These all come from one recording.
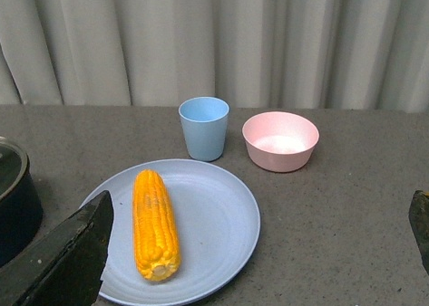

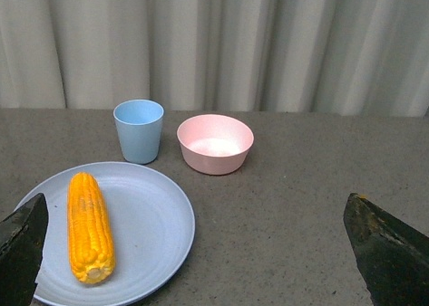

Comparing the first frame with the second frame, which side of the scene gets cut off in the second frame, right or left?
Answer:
Left.
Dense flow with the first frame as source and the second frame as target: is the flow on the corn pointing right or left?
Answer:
Left.
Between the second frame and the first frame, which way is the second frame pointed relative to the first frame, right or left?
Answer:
Right.
